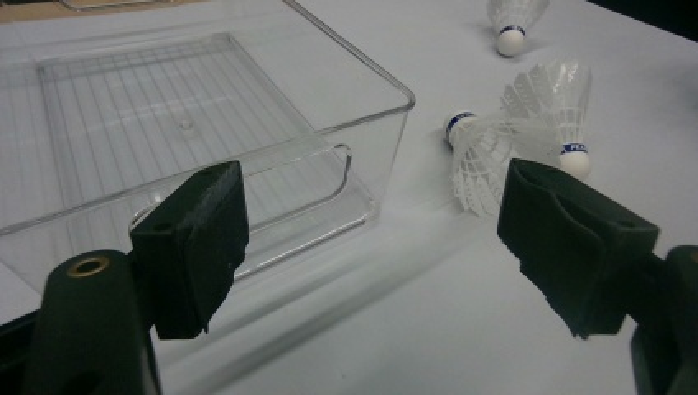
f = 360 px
If I'm looking through this camera, how far away is the spot at pixel (144, 339)? 2 inches
What's the range from the camera to the spot at pixel (228, 25)? 14 inches
What depth does the camera see the spot at pixel (657, 119) at? 13 inches
what is distance of the spot at pixel (646, 267) to the camera 3 inches
Quick one: depth of the spot at pixel (364, 247)? 8 inches
How far is the spot at pixel (144, 339) to the spot at pixel (657, 119)? 17 inches
Give me the depth of the spot at pixel (641, 178). 10 inches
How far is the spot at pixel (632, 170) from me, looking through this camera? 11 inches
